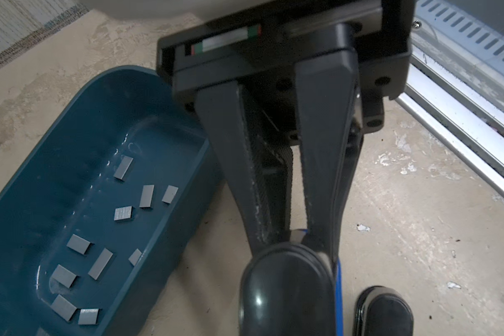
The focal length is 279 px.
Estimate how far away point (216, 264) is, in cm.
26.1
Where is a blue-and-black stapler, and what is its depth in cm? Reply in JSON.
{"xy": [283, 301], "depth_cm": 7.6}
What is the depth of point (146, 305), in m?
0.238
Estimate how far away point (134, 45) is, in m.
0.394
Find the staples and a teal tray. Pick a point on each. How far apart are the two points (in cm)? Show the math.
Staples: at (100, 264), depth ≈ 27.3 cm
Teal tray: at (33, 214), depth ≈ 27.1 cm
Offset across the image ≈ 7.8 cm
Depth offset = 27.3 − 27.1 = 0.2 cm
Distance = √(offset across the image² + depth offset²) = √(7.8² + 0.2²) = 7.8 cm
